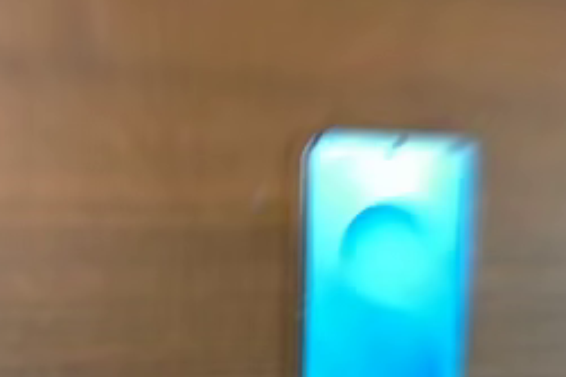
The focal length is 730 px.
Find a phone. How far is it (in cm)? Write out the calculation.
Location: (388, 179)
Endpoints: (302, 310), (469, 314)
Size in the image = sqrt((469 - 302)^2 + (314 - 310)^2) = 167 px
Real size: about 7.0 cm
Depth = focal length * real size / size in the image = 730 * 7.0 / 167 = 30.6 cm
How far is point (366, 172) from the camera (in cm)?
28.3
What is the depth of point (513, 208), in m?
0.314
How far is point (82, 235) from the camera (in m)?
0.262
